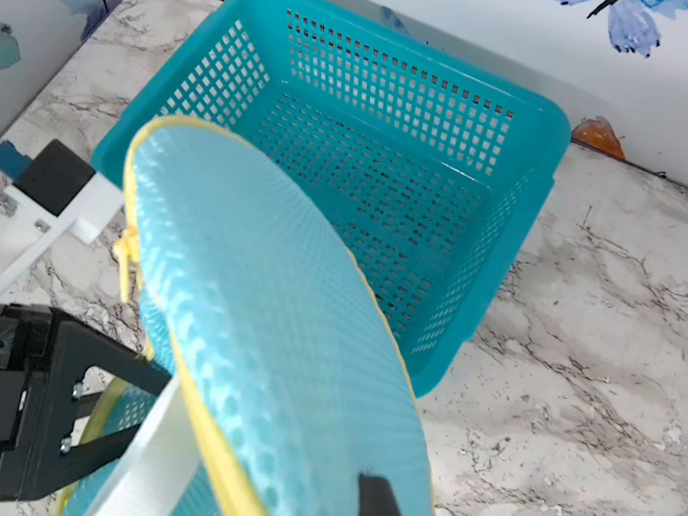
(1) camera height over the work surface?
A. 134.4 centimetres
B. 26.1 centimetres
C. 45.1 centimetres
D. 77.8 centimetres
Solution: C. 45.1 centimetres
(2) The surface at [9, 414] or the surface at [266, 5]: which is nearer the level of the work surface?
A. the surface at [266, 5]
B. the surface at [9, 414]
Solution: A. the surface at [266, 5]
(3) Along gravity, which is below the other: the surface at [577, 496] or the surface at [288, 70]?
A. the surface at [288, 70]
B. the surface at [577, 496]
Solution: B. the surface at [577, 496]
